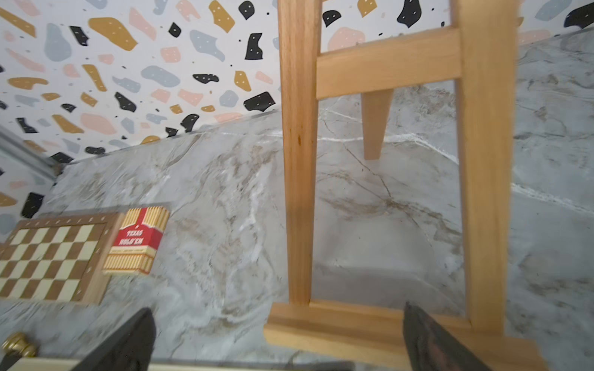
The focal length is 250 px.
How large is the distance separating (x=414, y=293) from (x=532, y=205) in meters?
0.147

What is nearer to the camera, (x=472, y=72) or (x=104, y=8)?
(x=472, y=72)

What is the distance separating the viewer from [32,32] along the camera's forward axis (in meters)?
0.340

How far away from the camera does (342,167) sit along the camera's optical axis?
34.7 centimetres

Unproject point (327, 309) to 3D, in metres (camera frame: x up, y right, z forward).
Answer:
(-0.098, 0.025, 0.219)

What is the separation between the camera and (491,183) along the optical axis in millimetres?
142

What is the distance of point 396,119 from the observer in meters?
0.367

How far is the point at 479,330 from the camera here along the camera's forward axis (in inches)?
7.19

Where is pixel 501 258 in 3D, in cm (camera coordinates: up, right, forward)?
(-4.0, 12.0, 15.9)

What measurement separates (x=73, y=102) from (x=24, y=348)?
37.0 cm

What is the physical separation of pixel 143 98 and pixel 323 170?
1.165ft

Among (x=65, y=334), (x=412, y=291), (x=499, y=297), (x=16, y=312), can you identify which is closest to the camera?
(x=499, y=297)

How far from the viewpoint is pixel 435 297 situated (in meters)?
0.248

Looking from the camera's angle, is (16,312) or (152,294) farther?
(16,312)

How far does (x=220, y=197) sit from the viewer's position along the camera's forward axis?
0.372 meters

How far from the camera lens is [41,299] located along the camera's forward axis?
1.049 feet

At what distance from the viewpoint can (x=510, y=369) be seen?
16.1 centimetres

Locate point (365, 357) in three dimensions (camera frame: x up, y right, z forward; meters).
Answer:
(-0.118, 0.050, 0.193)

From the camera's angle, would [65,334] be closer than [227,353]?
No

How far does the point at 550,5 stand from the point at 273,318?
20.53 inches

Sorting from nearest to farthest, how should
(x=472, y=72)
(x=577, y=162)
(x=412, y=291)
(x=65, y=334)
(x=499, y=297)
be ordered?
(x=472, y=72), (x=499, y=297), (x=412, y=291), (x=577, y=162), (x=65, y=334)

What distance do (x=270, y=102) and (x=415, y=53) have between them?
367mm

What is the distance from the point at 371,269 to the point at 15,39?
585mm
